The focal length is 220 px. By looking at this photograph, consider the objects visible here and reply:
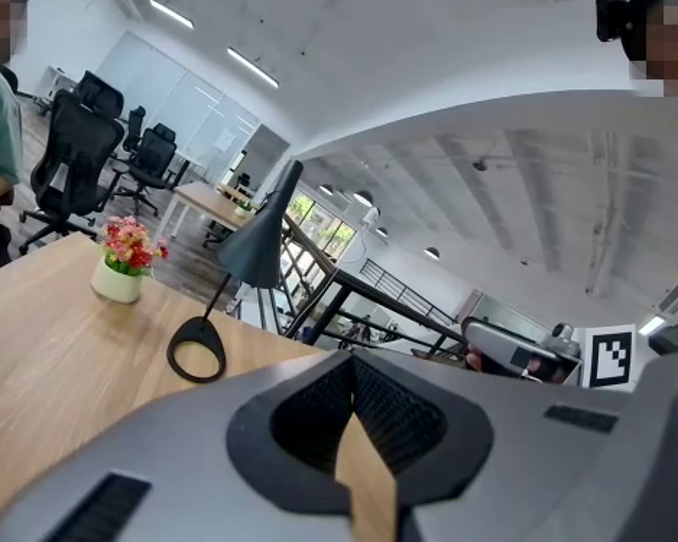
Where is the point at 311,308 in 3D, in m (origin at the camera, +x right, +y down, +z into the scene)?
(-0.161, 0.223, 1.288)

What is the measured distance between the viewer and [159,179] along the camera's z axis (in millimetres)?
2184

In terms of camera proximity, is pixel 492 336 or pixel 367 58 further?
pixel 367 58

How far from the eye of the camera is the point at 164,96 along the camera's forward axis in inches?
114.50

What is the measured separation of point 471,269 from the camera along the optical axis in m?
5.143

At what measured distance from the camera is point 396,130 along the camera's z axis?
1.505 metres

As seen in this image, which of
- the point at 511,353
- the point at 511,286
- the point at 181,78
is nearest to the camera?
the point at 511,353

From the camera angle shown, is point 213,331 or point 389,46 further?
point 389,46

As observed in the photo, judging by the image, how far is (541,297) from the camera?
396.3cm

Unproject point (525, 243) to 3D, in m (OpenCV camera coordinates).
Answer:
(3.720, -0.433, 3.529)

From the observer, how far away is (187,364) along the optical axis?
1.428 ft

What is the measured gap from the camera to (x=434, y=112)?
3.456ft

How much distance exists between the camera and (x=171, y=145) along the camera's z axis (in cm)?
225.7

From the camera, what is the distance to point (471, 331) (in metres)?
0.216

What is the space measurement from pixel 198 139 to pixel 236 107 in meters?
1.086

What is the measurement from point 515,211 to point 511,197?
371 mm

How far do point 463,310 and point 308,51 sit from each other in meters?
6.954

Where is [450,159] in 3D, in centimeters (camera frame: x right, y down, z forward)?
(184.5, -179.3, 304.2)

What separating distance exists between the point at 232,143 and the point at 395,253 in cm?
523.6

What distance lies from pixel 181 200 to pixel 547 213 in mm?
4577

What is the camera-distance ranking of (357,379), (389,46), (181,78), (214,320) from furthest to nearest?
(181,78), (389,46), (214,320), (357,379)

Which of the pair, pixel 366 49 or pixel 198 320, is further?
pixel 366 49

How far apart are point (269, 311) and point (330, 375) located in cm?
186.1
